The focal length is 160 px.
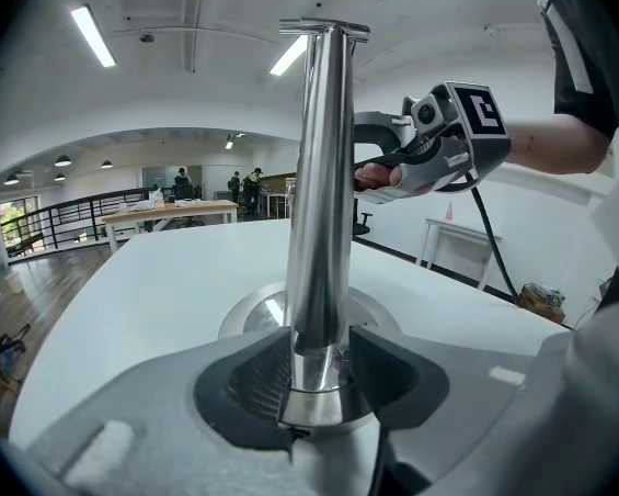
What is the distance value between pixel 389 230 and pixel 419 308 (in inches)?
107.57

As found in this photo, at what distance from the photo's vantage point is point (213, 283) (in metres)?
0.240

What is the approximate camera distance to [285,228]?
1.897 feet

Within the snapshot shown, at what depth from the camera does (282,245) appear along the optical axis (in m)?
0.421

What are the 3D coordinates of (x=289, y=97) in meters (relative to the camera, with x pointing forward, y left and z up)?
(3.122, 0.506, 3.610)

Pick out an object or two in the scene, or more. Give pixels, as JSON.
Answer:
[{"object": "polished upright chrome pole", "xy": [319, 190]}]

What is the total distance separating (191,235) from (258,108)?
13.150 ft

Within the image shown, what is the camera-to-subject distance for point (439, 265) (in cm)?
201.1

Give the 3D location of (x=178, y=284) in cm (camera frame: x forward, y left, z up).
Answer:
(22.0, 20.8, -5.8)

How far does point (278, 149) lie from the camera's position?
15.747 ft

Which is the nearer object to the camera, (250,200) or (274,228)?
(274,228)

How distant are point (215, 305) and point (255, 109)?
14.041 feet

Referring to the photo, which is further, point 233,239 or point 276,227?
point 276,227

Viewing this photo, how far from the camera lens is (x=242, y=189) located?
15.289 ft

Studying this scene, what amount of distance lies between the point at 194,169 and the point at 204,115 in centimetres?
236.3

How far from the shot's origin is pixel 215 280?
0.815 ft

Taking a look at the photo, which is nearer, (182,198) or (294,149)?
(182,198)

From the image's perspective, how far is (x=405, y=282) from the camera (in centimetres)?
25.7
